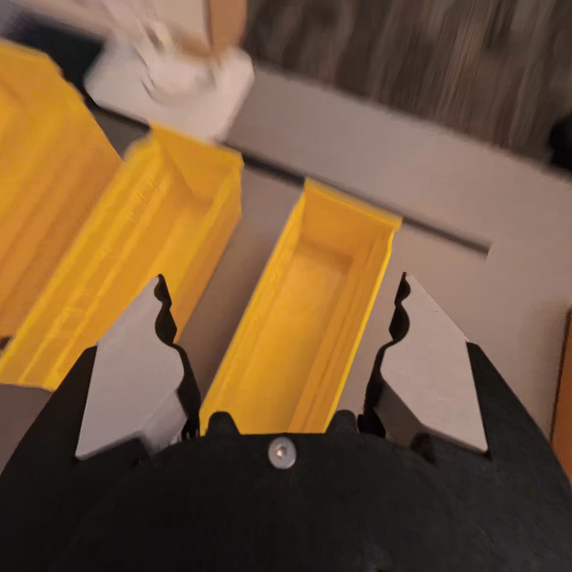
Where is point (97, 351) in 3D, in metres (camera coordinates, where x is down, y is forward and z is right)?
(0.022, 0.078, -0.061)

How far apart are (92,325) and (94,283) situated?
0.052 metres

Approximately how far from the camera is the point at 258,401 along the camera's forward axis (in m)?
0.299

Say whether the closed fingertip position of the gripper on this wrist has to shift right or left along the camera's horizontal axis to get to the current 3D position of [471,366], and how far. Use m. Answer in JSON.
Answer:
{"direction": "right", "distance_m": 0.058}

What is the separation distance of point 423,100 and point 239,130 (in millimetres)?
1405

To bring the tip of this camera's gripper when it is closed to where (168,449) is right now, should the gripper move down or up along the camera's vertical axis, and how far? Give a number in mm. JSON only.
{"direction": "down", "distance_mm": 48}

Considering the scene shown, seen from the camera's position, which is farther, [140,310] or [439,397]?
[140,310]

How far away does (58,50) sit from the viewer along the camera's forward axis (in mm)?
386

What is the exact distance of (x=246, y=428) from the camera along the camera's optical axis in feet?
0.959

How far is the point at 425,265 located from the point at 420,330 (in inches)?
11.91

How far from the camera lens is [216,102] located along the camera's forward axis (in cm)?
37.6

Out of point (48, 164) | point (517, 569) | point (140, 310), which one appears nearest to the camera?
point (517, 569)

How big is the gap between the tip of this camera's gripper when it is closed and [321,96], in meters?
0.384

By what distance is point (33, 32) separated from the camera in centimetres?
39.1

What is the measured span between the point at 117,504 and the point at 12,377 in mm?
278

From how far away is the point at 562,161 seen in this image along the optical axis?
1198 mm

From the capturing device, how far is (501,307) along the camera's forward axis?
0.336 m

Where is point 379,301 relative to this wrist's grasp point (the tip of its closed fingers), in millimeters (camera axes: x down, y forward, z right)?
(34, 178, 130)

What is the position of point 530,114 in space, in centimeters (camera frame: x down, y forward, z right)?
(-90.6, 126.7, 129.0)

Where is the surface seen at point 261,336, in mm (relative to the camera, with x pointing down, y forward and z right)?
(67, 315, -32)

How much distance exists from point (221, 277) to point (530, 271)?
44.5 centimetres

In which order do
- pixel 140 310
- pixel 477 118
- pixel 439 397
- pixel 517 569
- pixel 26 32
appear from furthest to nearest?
pixel 477 118 > pixel 26 32 > pixel 140 310 > pixel 439 397 > pixel 517 569

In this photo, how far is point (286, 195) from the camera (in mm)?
356

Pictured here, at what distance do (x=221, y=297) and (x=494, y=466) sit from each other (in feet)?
0.998

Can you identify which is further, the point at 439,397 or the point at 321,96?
the point at 321,96

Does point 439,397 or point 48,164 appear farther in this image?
point 48,164

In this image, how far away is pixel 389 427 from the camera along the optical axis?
6.9cm
